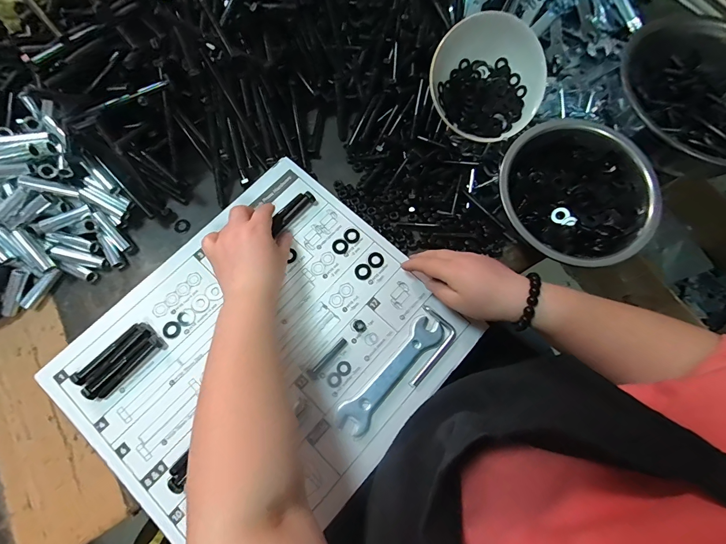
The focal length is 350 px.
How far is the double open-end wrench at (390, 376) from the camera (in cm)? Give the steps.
Edges: (435, 318), (343, 427)
Real size across the line of sight ~ 15.5 cm
Size in the image = sqrt((435 - 343)**2 + (427 - 318)**2) = 143 px
Depth = focal length * real size / size in the image = 350 * 15.5 / 143 = 37.9 cm
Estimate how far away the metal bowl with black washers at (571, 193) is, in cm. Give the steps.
Edges: (499, 193), (660, 193)
Real size across the line of sight ~ 18.7 cm
Size in the image = 660 - 499 = 161 px
Depth = focal length * real size / size in the image = 350 * 18.7 / 161 = 40.7 cm
